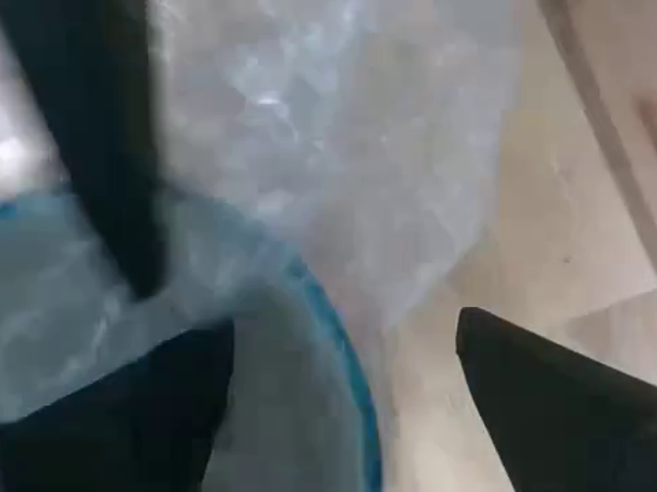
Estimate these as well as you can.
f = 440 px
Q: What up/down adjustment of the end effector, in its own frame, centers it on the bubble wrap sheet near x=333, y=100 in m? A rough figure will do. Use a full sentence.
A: For the arm to point straight at the bubble wrap sheet near x=333, y=100, its up/down shift in the gripper's own frame is 0.05 m up.
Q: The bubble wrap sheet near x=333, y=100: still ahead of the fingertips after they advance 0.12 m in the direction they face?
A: no
